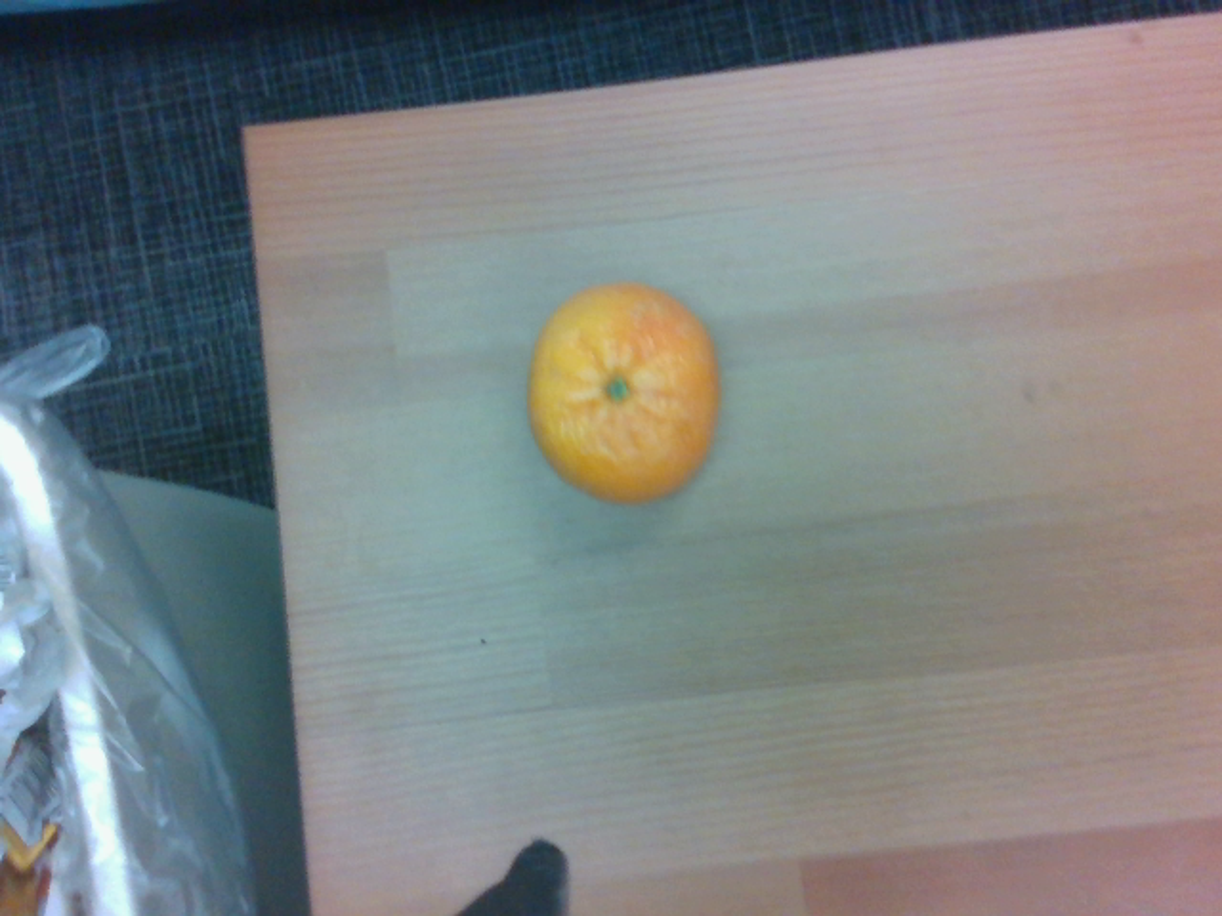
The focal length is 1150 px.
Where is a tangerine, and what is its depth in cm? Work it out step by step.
Pixel: (625, 390)
Opposite edges: (624, 283), (624, 502)
Apparent size = 502 − 283 = 219 px
Actual size ≈ 5.4 cm
Depth = focal length × actual size / apparent size = 1150 × 5.4 / 219 = 28.4 cm
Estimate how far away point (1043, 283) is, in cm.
31.4
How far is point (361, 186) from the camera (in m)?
0.320
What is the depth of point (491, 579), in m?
0.311
